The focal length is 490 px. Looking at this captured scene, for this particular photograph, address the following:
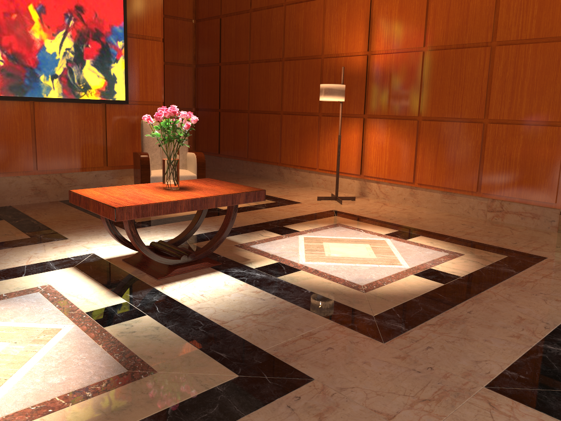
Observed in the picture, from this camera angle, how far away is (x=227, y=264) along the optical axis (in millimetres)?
3535

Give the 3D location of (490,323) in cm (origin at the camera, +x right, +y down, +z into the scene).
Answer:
(116, 73, 268)

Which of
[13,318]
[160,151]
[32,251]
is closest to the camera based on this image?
[13,318]

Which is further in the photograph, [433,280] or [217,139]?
[217,139]

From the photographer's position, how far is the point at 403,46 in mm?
5859

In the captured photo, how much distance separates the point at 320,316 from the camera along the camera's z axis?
8.83 feet

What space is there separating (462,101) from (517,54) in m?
0.72

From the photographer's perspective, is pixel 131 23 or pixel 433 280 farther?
pixel 131 23

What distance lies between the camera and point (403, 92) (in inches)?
233

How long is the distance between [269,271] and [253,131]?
4.88 m

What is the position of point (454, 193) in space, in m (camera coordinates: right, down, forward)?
(2.01, 0.03, 5.61)

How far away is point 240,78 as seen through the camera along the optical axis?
814cm

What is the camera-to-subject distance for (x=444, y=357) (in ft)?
7.50

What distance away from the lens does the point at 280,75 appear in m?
7.44

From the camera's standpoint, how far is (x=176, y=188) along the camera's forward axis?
345 cm

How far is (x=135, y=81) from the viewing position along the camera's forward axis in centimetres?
601

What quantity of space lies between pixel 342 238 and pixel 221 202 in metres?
1.47

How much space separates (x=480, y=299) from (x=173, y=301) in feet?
6.18

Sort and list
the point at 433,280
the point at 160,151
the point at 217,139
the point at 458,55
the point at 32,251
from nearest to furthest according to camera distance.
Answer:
the point at 433,280
the point at 32,251
the point at 458,55
the point at 160,151
the point at 217,139

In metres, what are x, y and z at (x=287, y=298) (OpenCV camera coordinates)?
(0.04, 0.65, 2.93)

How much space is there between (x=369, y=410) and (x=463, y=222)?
3722 mm

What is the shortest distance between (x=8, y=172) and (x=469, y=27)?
5.20 m

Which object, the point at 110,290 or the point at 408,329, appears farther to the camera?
the point at 110,290
